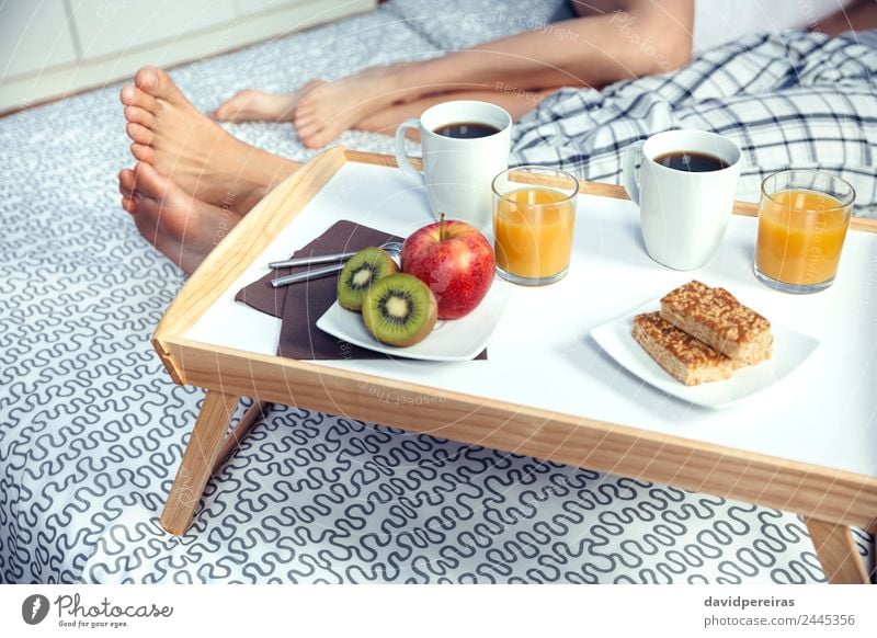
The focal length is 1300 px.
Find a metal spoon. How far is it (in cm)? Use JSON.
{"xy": [325, 258], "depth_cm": 109.5}
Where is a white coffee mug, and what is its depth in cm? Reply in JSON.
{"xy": [682, 196], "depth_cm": 104.9}
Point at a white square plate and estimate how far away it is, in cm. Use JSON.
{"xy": [707, 391], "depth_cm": 94.6}
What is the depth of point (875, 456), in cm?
90.1
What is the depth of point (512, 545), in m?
1.082
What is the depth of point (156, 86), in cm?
136.8
